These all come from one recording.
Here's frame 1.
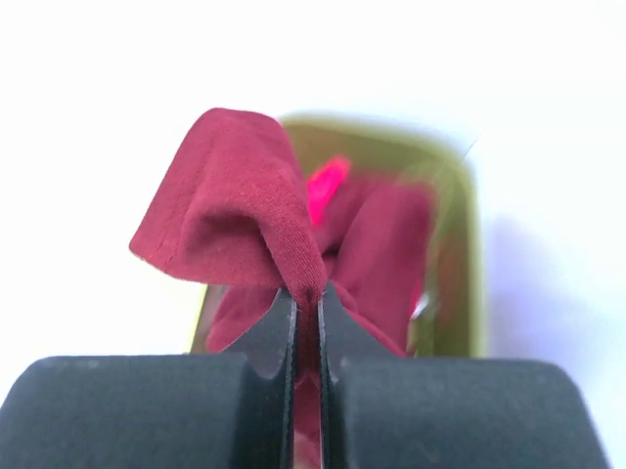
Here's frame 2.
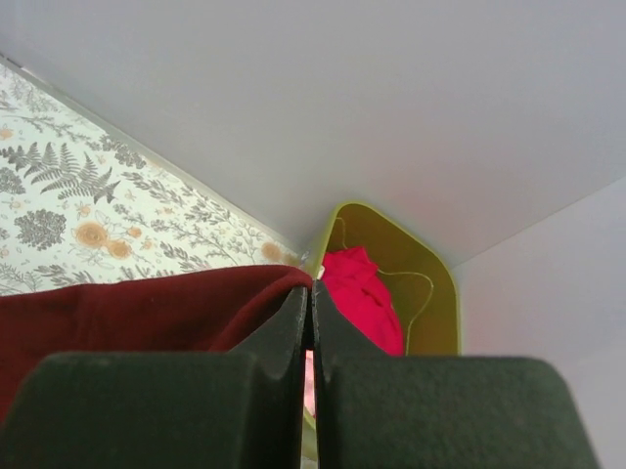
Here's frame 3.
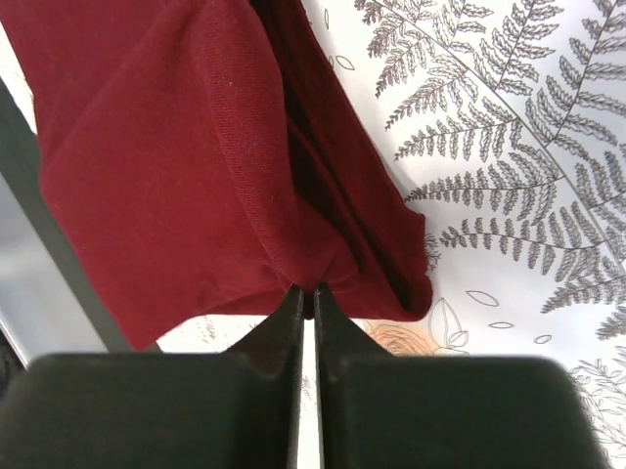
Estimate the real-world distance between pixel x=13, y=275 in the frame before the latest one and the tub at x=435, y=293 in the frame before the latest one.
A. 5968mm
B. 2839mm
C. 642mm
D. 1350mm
C
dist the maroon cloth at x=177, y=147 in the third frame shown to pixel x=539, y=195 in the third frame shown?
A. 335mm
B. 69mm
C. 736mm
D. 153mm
D
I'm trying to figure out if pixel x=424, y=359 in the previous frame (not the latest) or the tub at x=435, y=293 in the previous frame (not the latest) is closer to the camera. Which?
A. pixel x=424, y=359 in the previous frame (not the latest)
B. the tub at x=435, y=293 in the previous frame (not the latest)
A
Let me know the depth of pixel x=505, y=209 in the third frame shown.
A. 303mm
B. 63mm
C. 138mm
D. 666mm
C
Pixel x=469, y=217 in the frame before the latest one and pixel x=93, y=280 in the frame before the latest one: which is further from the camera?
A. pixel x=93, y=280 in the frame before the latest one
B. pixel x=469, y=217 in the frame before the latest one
B
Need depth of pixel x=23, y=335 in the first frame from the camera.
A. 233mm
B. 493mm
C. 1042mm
B
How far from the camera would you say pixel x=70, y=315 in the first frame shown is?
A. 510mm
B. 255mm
A
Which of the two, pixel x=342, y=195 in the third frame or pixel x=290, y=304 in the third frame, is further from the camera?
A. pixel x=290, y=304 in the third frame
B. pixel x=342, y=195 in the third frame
B
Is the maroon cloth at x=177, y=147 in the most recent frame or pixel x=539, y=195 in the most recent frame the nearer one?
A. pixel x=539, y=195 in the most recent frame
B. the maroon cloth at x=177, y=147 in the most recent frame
A
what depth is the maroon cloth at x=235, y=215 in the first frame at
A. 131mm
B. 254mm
A
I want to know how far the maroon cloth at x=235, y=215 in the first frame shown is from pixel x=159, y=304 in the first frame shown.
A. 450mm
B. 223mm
A
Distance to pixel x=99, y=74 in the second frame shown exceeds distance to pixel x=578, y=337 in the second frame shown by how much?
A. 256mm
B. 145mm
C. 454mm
B
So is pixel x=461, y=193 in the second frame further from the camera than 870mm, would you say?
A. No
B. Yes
A
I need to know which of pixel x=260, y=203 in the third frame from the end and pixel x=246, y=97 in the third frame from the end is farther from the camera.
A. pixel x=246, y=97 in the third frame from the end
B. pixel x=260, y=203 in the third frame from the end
A
